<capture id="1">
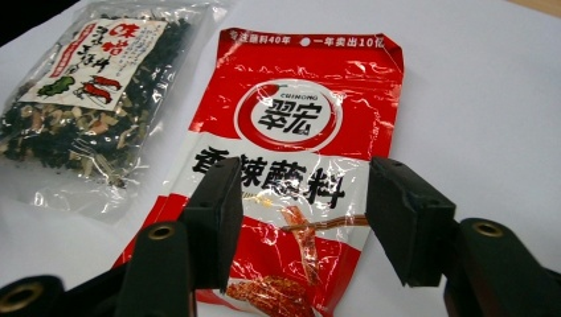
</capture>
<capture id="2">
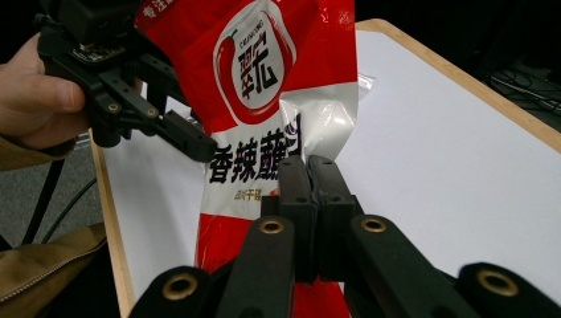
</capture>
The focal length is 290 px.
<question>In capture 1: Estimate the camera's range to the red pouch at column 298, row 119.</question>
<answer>217 mm</answer>
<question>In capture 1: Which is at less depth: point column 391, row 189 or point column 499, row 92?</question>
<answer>point column 391, row 189</answer>
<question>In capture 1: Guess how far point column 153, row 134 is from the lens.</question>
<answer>239 mm</answer>
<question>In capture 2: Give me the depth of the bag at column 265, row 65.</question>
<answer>162 mm</answer>
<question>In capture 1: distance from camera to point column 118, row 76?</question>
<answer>258 mm</answer>
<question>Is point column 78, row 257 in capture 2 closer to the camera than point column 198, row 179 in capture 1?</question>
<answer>nope</answer>
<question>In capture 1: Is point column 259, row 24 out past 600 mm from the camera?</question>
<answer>nope</answer>
